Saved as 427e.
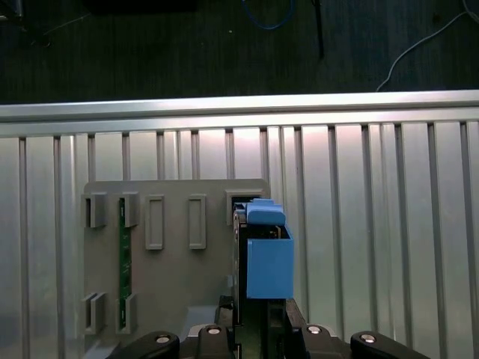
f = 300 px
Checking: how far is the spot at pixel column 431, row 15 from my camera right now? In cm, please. 121.1
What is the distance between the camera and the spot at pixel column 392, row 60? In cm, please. 119.6
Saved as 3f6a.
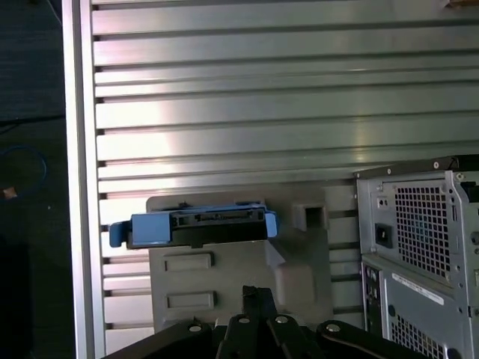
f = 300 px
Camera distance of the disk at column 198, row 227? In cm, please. 21.0
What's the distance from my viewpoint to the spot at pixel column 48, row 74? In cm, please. 118.9
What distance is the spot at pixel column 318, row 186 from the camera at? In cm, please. 36.9
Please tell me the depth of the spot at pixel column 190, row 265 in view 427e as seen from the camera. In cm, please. 32.9
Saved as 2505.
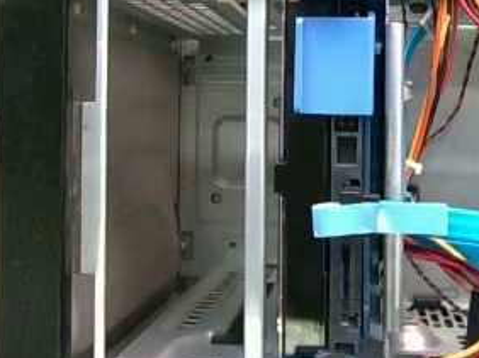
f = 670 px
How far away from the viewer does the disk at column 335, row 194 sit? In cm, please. 18.3
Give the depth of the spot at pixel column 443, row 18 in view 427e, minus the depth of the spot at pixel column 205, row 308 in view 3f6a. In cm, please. 87.0
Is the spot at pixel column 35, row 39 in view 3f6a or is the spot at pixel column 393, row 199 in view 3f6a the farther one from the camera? spot at pixel column 35, row 39 in view 3f6a
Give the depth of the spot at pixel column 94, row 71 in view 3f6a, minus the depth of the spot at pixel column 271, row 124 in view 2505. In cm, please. 17.6
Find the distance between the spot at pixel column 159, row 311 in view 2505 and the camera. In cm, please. 30.0
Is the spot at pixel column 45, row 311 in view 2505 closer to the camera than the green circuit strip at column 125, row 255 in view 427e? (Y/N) Y.
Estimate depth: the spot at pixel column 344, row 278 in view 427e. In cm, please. 34.1
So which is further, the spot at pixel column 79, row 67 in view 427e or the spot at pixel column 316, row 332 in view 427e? spot at pixel column 79, row 67 in view 427e
